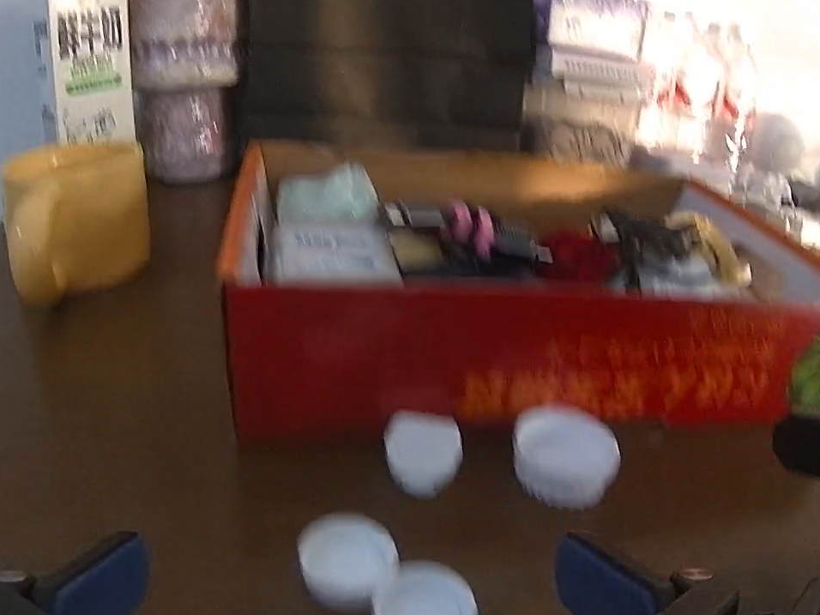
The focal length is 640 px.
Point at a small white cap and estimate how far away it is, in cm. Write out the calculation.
Location: (350, 556)
Opposite edges: (300, 563), (398, 563)
Apparent size = 398 − 300 = 98 px
Physical size ≈ 3.0 cm
Distance = focal length × physical size ÷ apparent size = 640 × 3.0 ÷ 98 = 19.6 cm
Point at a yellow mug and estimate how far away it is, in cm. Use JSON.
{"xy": [74, 200], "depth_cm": 32.9}
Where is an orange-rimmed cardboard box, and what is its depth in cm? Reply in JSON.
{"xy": [326, 358], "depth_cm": 22.7}
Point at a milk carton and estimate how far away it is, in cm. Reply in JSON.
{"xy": [83, 21], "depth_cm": 43.4}
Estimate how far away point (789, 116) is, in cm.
63.9
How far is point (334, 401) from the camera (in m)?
0.24
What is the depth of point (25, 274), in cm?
30.2
